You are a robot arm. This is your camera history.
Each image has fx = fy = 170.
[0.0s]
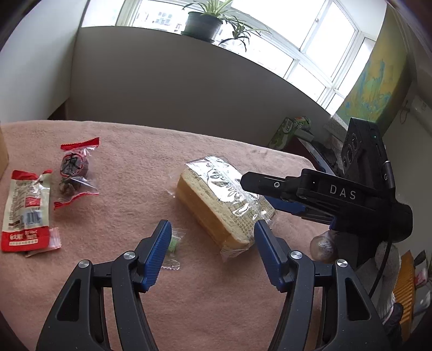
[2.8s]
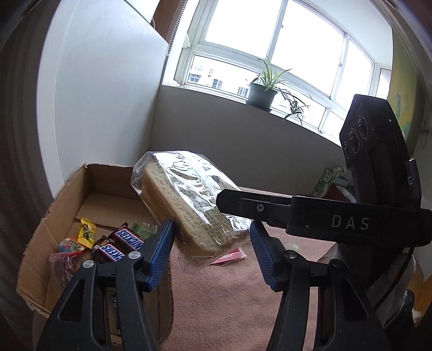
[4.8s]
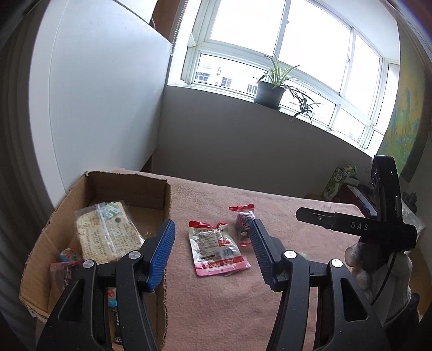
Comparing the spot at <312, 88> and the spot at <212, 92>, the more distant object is the spot at <312, 88>.
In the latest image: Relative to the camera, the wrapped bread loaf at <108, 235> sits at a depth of 0.16 m.
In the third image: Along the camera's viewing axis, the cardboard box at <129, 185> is 0.27 m out.
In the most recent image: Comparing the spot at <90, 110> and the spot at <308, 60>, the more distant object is the spot at <308, 60>.
